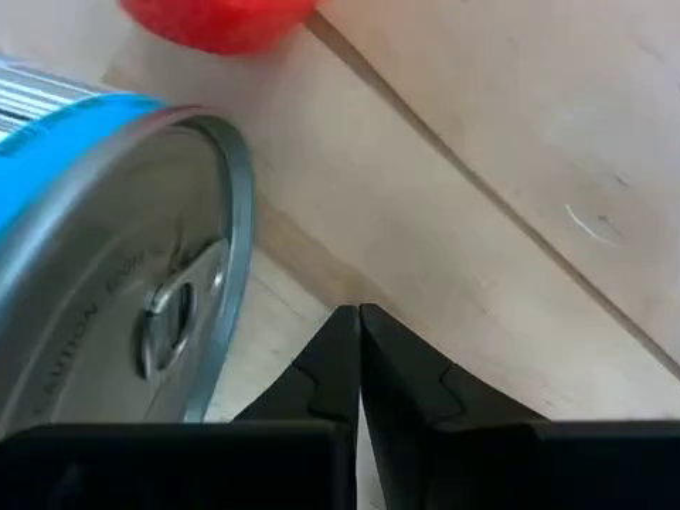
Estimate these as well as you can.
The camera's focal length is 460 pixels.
Q1. Which is further into the scene, point (384, 65) or point (258, 407)?
A1. In terms of distance to the camera, between point (384, 65) and point (258, 407) the larger belongs to point (384, 65).

Q2. Say the depth of point (414, 77). (in centimetres)
A2. Point (414, 77) has a depth from the camera of 9.3 cm.

Q3. Estimate, in the real 3D scene, the distance from point (571, 227) to point (427, 172). (in centimetres)
A3. Measured in 3D, the distance from point (571, 227) to point (427, 172) is 3.3 cm.

Q4. Point (414, 77) to point (54, 38), how far, in centimetres?
A4. In the real scene, point (414, 77) and point (54, 38) are separated by 7.8 cm, point to point.

Q5. what depth is point (571, 227) at
(in centimetres)
A5. As far as I can tell, point (571, 227) is 9.9 cm from the camera.

Q6. How far does point (327, 336) lie from the point of view of this shot, in centimetres?
A6. The scene depth at point (327, 336) is 8.6 cm.

Q7. Depth to point (54, 38), please. (in centimetres)
A7. The z-distance from the camera to point (54, 38) is 9.7 cm.

